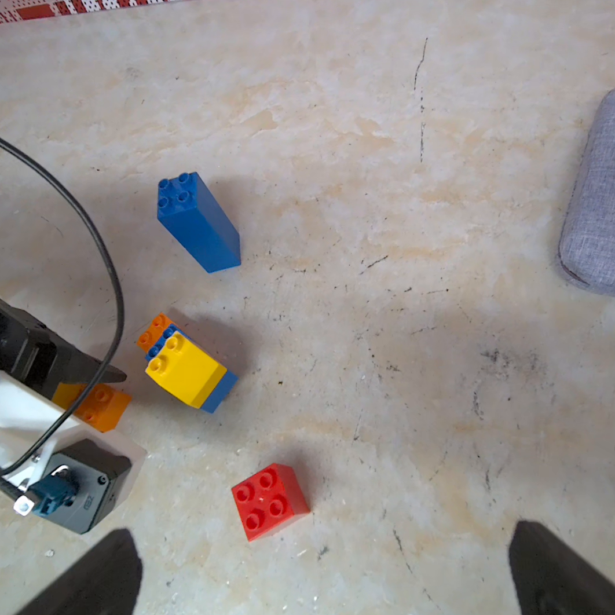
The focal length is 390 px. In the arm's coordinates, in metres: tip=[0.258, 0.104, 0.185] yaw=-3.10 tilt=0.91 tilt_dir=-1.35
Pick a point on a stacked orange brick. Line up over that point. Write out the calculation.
Stacked orange brick: pixel (153, 330)
Spot straight below the gripper: (381, 540)
Error right in the picture ≈ -0.176 m
Error up in the picture ≈ 0.143 m
Picture right, in the arm's axes = (cos(yaw), sin(yaw)) = (cos(-3.10), sin(-3.10)) = (-0.999, -0.042)
Picture up, in the arm's axes = (-sin(yaw), cos(yaw)) = (0.042, -0.999)
Move = error right · picture right + error up · picture up = -0.176 · (-0.999, -0.042) + 0.143 · (0.042, -0.999) = (0.182, -0.135) m
New position = tip + move = (0.258, 0.104) + (0.182, -0.135) = (0.440, -0.031) m
Length of the move = √(0.182² + (-0.135)²) = 0.227 m
Lined up before moving (within 0.02 m)? 0.227 ≥ 0.02, so no
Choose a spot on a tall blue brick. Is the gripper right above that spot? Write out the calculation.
Tall blue brick: pixel (198, 222)
Spot straight below the gripper: (381, 540)
Error right in the picture ≈ -0.122 m
Error up in the picture ≈ 0.203 m
Picture right, in the arm's axes = (cos(yaw), sin(yaw)) = (cos(-3.10), sin(-3.10)) = (-0.999, -0.042)
Picture up, in the arm's axes = (-sin(yaw), cos(yaw)) = (0.042, -0.999)
Move = error right · picture right + error up · picture up = -0.122 · (-0.999, -0.042) + 0.203 · (0.042, -0.999) = (0.130, -0.198) m
New position = tip + move = (0.258, 0.104) + (0.130, -0.198) = (0.388, -0.094) m
Length of the move = √(0.130² + (-0.198)²) = 0.237 m
Lined up (within 0.02 m)? 0.237 ≥ 0.02, so no
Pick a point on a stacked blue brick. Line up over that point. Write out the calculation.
Stacked blue brick: pixel (222, 388)
Spot straight below the gripper: (381, 540)
Error right in the picture ≈ -0.108 m
Error up in the picture ≈ 0.093 m
Picture right, in the arm's axes = (cos(yaw), sin(yaw)) = (cos(-3.10), sin(-3.10)) = (-0.999, -0.042)
Picture up, in the arm's axes = (-sin(yaw), cos(yaw)) = (0.042, -0.999)
Move = error right · picture right + error up · picture up = -0.108 · (-0.999, -0.042) + 0.093 · (0.042, -0.999) = (0.112, -0.088) m
New position = tip + move = (0.258, 0.104) + (0.112, -0.088) = (0.370, 0.016) m
Length of the move = √(0.112² + (-0.088)²) = 0.142 m
Lined up before moving (within 0.02 m)? 0.142 ≥ 0.02, so no
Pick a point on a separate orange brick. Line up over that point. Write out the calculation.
Separate orange brick: pixel (98, 407)
Spot straight below the gripper: (381, 540)
Error right in the picture ≈ -0.214 m
Error up in the picture ≈ 0.085 m
Picture right, in the arm's axes = (cos(yaw), sin(yaw)) = (cos(-3.10), sin(-3.10)) = (-0.999, -0.042)
Picture up, in the arm's axes = (-sin(yaw), cos(yaw)) = (0.042, -0.999)
Move = error right · picture right + error up · picture up = -0.214 · (-0.999, -0.042) + 0.085 · (0.042, -0.999) = (0.217, -0.076) m
New position = tip + move = (0.258, 0.104) + (0.217, -0.076) = (0.475, 0.028) m
Length of the move = √(0.217² + (-0.076)²) = 0.230 m
Lined up before moving (within 0.02 m)? 0.230 ≥ 0.02, so no
